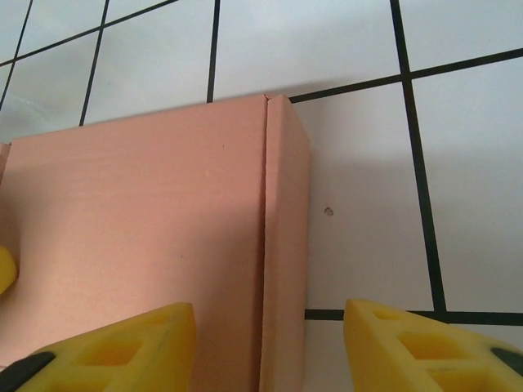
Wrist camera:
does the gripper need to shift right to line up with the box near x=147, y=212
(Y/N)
N

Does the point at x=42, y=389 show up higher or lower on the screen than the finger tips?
The point at x=42, y=389 is lower in the picture.

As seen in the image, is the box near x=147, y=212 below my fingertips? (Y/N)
N.

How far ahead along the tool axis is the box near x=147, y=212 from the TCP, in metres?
0.034 m more.

